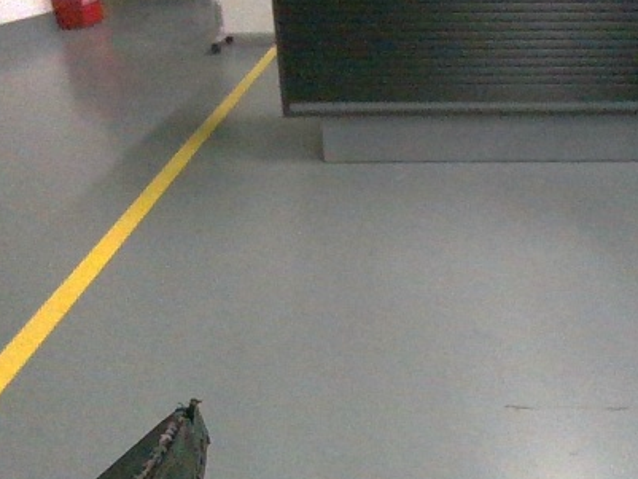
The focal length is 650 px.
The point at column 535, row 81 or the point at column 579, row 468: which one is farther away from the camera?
point at column 535, row 81
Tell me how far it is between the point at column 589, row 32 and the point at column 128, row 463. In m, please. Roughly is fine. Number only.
1.7
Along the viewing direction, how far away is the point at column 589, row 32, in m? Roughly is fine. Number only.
1.5
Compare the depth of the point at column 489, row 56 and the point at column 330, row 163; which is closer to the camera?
point at column 489, row 56
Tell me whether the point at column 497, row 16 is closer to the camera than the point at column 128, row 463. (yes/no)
no
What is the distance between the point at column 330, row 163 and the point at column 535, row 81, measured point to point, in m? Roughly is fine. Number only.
0.6
